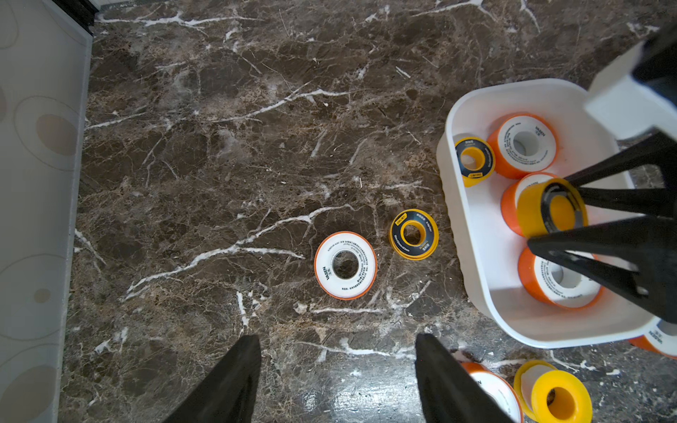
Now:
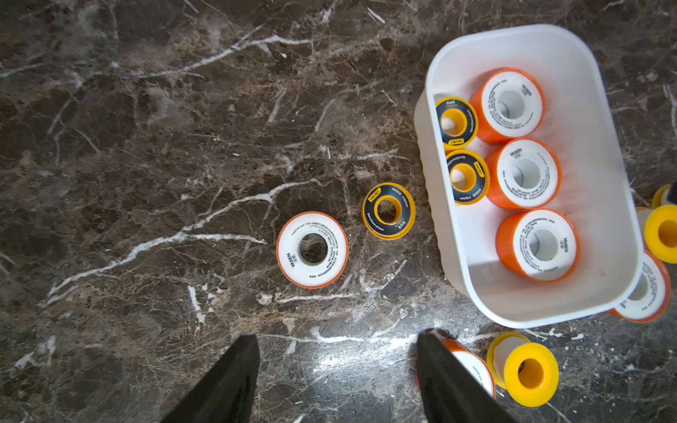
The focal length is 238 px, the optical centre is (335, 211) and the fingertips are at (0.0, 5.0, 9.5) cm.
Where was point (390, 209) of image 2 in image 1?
[415, 233]
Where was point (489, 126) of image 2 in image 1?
[505, 162]
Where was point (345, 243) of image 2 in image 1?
[374, 261]
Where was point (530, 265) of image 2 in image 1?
[553, 291]
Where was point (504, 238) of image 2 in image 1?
[526, 264]
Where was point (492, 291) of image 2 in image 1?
[515, 315]
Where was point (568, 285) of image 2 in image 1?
[594, 313]
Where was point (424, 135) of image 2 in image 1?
[445, 169]
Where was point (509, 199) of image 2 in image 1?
[527, 227]
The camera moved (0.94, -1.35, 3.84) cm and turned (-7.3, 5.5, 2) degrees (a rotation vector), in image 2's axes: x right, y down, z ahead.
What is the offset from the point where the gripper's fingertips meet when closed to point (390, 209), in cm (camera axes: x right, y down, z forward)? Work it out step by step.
In image 1: (415, 233)
Lens distortion: small
Corrected for the turn = (415, 233) rotated by (7.3, -5.5, -2) degrees = (390, 200)
Shift in y = 200 - 209 = -9 px, too small to triangulate
Depth: about 26.7 cm
Right of the camera = (x - centre x) * depth / focal length = (390 - 335) * 26.7 / 238 = 6.2 cm
Down from the camera = (y - centre y) * depth / focal length = (209 - 211) * 26.7 / 238 = -0.2 cm
From the fingertips = (right, down, depth) - fingertips = (6.2, -0.2, 26.7) - (0.0, 5.0, 9.5) = (6.2, -5.2, 17.2) cm
Would the fingertips close on that exact spot? no
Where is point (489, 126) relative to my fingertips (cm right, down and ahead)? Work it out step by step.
In image 1: (505, 162)
Lens distortion: small
Corrected for the turn = (505, 162) rotated by (7.3, -5.5, -2) degrees = (476, 128)
Shift in x = 476 - 489 = -13 px
Pixels from centre = 476 - 335 = 141 px
Depth = (focal length * move right - pixels from centre * move ahead) / shift = (238 * 0.94 - 141 * 3.84) / (-13) = (223.72 - 541.44) / (-13) = -317.72 / (-13) = 24.4 cm
Right of the camera: about 15.8 cm
Down from the camera: about -8.2 cm
From the fingertips = (right, down, depth) - fingertips = (15.8, -8.2, 24.4) - (0.0, 5.0, 9.5) = (15.8, -13.2, 14.9) cm
Would the fingertips close on that exact spot? no
